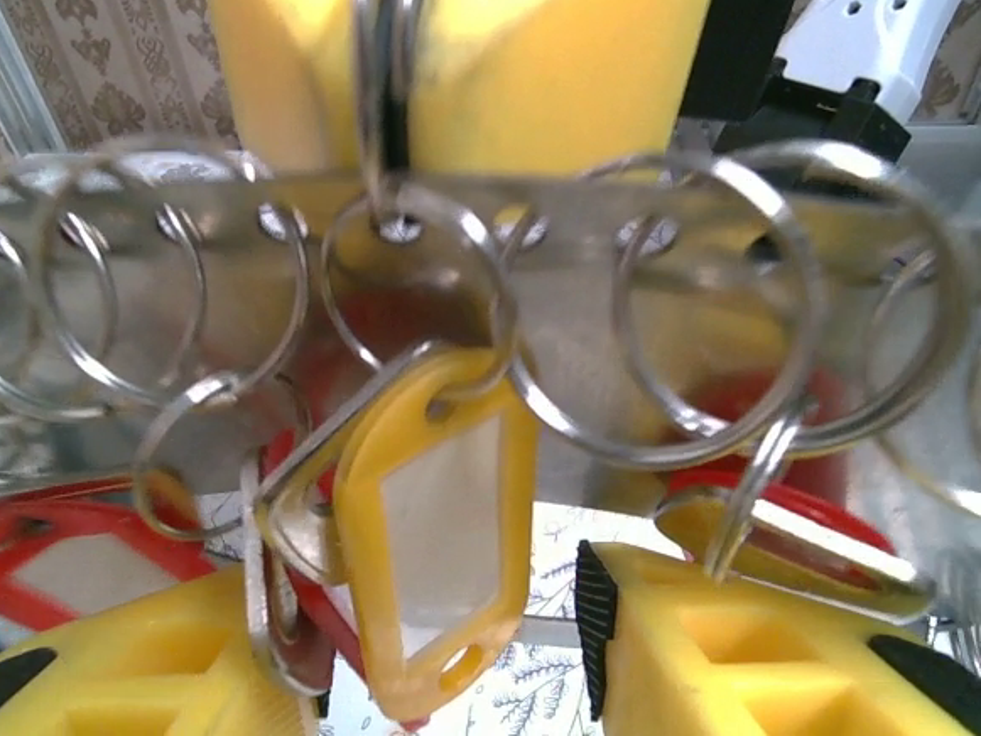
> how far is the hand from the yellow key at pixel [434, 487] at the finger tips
It measures 3.2 cm.
